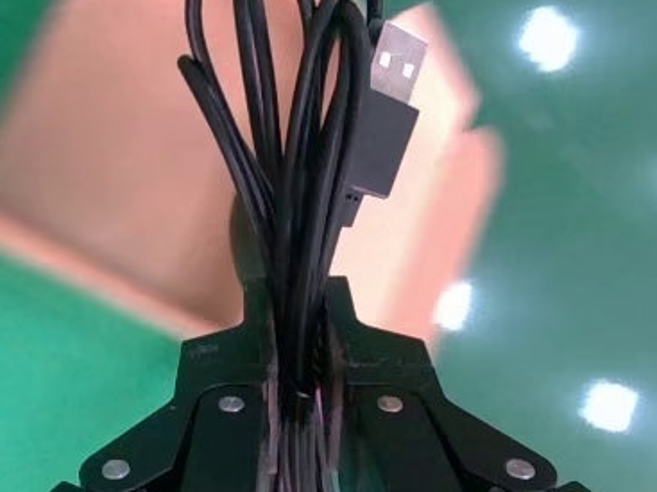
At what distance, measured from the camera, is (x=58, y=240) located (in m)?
0.420

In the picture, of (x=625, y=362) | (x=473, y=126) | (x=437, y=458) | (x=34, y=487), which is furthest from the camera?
(x=625, y=362)

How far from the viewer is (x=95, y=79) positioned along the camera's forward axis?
0.431 m

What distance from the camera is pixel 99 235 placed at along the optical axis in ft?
1.425

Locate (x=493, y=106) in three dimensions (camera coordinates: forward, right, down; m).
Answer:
(0.633, 0.126, -0.108)

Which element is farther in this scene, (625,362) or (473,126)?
(625,362)

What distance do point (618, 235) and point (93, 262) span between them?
19.66 inches

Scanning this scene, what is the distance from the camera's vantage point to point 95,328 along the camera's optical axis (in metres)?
0.437

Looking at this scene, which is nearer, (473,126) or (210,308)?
(210,308)

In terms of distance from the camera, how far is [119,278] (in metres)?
0.440

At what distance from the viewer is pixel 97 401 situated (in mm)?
438

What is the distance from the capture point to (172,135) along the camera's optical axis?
1.510ft

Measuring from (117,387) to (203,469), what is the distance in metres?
0.370

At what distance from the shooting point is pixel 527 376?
0.672m

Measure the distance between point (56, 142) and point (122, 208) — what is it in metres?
0.052

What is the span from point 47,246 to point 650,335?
59.6 cm

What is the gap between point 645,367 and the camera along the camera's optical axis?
30.69 inches

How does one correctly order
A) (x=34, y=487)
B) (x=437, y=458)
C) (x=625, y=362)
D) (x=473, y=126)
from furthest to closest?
1. (x=625, y=362)
2. (x=473, y=126)
3. (x=34, y=487)
4. (x=437, y=458)

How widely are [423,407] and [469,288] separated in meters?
0.519

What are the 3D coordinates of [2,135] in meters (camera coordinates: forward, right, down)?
(0.402, -0.172, -0.059)

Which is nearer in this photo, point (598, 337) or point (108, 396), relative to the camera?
point (108, 396)

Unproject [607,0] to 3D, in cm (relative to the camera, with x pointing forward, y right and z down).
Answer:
(71.3, 23.8, -21.0)

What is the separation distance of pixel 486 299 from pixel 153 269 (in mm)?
293
